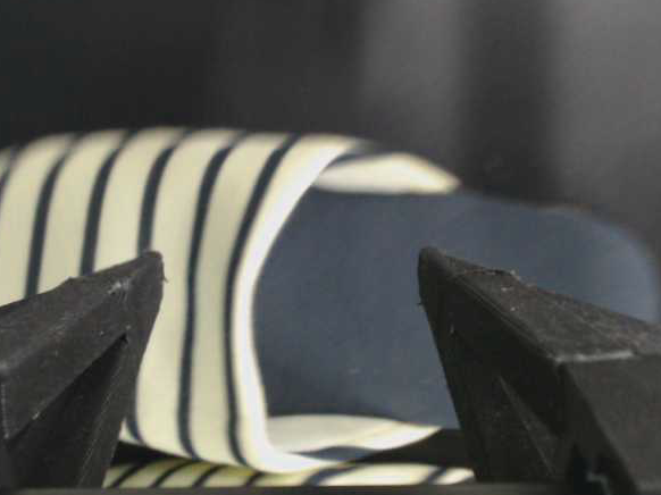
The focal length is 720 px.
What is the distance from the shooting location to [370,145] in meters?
0.26

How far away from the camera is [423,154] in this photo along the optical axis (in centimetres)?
26.1

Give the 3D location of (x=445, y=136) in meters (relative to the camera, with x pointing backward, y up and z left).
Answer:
(-0.261, 0.040, -0.041)

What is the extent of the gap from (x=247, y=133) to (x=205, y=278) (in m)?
0.06

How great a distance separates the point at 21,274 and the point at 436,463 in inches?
6.22

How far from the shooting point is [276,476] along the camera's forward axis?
22.7 cm

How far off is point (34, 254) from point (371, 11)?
14.6 centimetres

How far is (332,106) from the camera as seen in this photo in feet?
0.86

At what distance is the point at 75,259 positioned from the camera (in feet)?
0.78

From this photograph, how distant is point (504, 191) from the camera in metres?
0.26

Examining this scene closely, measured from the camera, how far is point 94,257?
0.774 feet

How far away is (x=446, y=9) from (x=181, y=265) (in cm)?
13.1

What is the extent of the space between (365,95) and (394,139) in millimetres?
19

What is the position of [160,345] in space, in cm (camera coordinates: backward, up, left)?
(-23.0, -3.1, 5.4)

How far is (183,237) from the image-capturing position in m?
0.23

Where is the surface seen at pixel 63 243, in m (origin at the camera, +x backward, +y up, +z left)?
(-0.240, 0.001, 0.090)

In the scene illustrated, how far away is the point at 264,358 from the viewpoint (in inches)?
10.25
